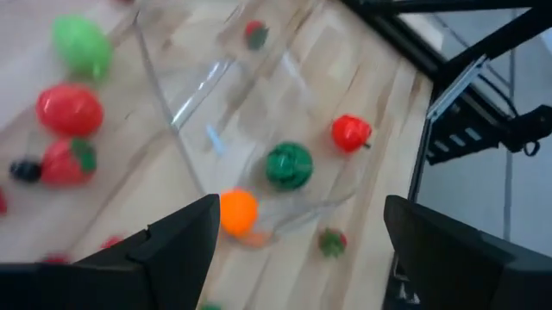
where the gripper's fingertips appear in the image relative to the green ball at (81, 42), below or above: below
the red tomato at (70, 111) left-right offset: 21 centimeters left
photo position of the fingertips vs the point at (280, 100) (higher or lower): lower
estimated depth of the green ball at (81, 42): 28 centimeters
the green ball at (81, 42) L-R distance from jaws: 21 centimeters left
